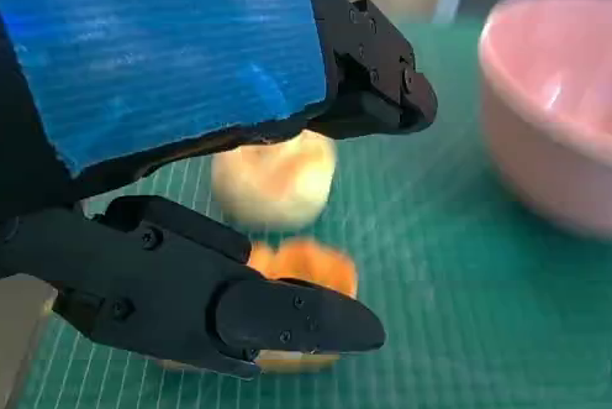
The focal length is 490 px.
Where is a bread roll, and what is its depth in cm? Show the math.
Pixel: (274, 185)
Endpoints: (217, 201), (333, 172)
Span in the image = √((333 − 217)² + (201 − 172)²) = 120 px
Actual span ≈ 7.4 cm
Distance from the camera = focal length × actual span ÷ span in the image = 490 × 7.4 ÷ 120 = 30.2 cm
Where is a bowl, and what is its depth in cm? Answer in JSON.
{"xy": [608, 80], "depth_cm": 36.3}
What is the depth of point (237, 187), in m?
0.290
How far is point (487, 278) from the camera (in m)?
0.295
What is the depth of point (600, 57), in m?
0.354
